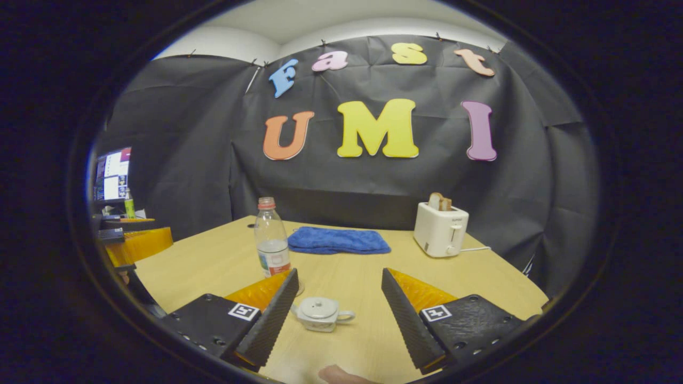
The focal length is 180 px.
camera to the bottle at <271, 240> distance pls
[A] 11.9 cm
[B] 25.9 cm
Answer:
B
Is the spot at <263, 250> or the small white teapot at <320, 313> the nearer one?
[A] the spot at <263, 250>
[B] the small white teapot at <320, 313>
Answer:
B
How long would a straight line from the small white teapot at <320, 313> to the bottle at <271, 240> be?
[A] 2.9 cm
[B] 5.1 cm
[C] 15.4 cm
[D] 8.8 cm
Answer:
C
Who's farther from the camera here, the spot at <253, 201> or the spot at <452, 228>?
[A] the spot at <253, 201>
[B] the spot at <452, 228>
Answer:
A
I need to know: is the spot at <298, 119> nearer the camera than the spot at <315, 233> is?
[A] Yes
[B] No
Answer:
B
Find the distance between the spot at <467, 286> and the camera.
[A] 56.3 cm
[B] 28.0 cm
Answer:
B
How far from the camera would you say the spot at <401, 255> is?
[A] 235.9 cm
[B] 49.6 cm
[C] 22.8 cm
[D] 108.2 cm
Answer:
B
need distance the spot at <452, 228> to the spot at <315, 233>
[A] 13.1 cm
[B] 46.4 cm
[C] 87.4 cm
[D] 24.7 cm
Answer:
B
